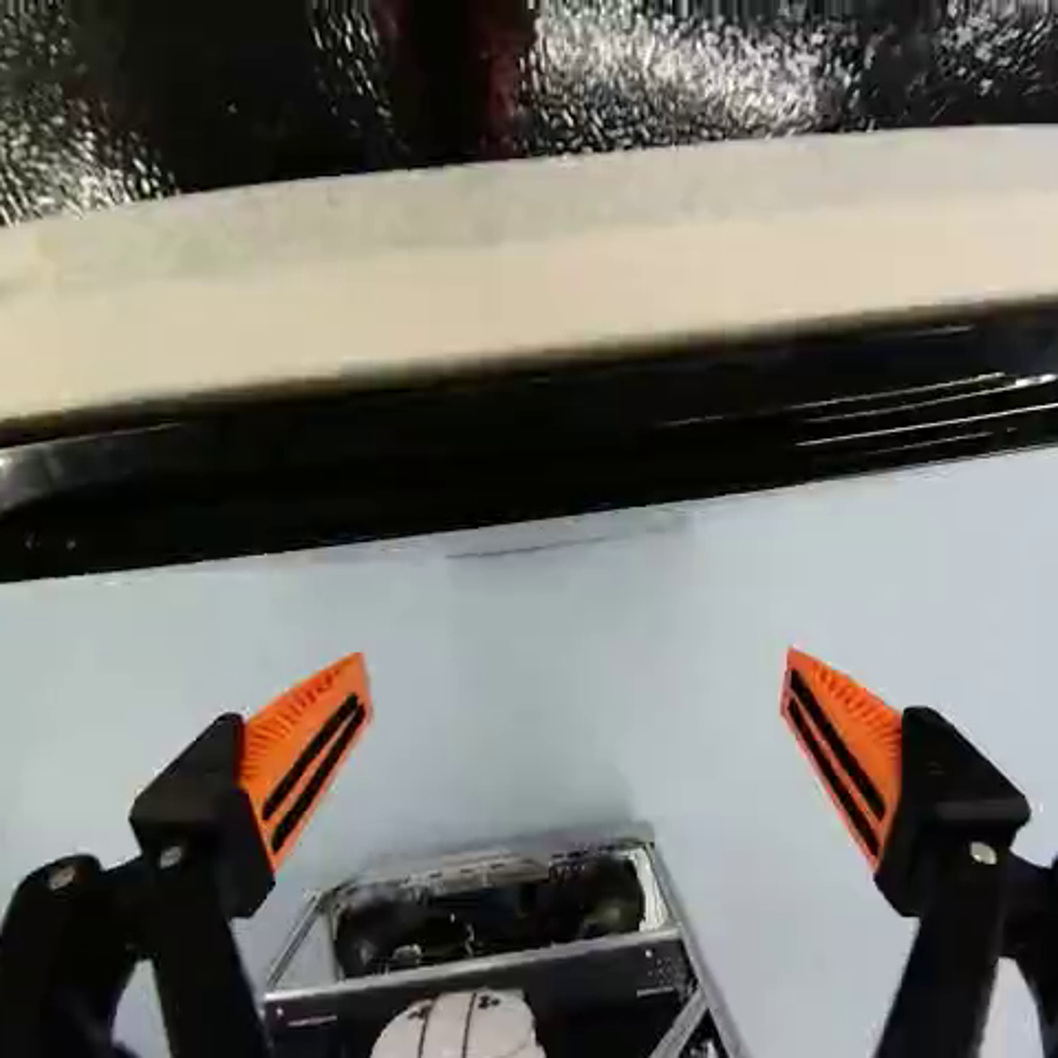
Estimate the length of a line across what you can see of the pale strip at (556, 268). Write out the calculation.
Physical size: about 5.4 cm
Edges: (544, 160), (567, 357)
Apparent size = sqrt((567 - 544)^2 + (357 - 160)^2) = 198 px
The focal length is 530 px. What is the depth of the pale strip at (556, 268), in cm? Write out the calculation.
Depth = focal length * physical size / apparent size = 530 * 5.4 / 198 = 14.5 cm
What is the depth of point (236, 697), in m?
0.881
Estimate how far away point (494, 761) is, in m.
0.911
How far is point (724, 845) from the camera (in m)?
0.937
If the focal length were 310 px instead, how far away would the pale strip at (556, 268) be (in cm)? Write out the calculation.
Depth = focal length * physical size / apparent size = 310 * 5.4 / 198 = 8.5 cm
